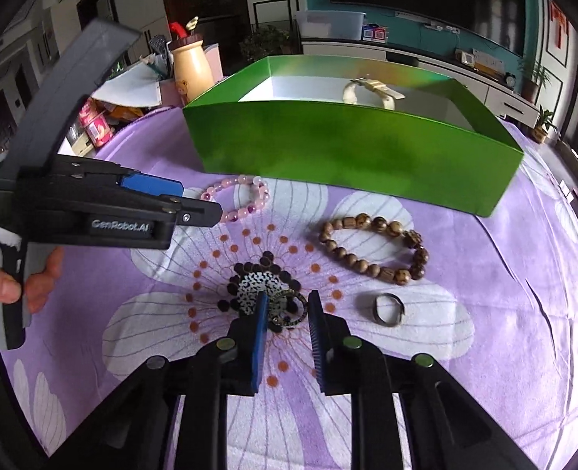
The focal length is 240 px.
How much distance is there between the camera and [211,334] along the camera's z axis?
12.6cm

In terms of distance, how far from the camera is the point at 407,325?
11.8 centimetres

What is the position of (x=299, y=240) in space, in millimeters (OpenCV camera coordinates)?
(7, 4, 161)

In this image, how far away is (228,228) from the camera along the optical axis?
0.571 ft

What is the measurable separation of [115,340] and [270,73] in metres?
0.373

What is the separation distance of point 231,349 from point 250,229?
0.110 m

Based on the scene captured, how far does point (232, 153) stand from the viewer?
19.2cm

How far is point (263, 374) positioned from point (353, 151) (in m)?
0.154

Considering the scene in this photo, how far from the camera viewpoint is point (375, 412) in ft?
0.138

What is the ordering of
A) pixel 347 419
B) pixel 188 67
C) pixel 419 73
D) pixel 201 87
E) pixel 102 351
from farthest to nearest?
pixel 201 87 > pixel 188 67 > pixel 419 73 > pixel 102 351 > pixel 347 419

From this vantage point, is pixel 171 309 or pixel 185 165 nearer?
pixel 171 309

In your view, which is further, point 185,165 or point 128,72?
point 128,72

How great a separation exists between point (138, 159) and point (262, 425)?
32.7 centimetres

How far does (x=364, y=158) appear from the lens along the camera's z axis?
16.0 cm

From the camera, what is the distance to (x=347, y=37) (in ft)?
3.940

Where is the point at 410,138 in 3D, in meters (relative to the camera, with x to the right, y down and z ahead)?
(0.081, -0.064, 0.134)

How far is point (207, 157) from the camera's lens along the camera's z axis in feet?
0.662
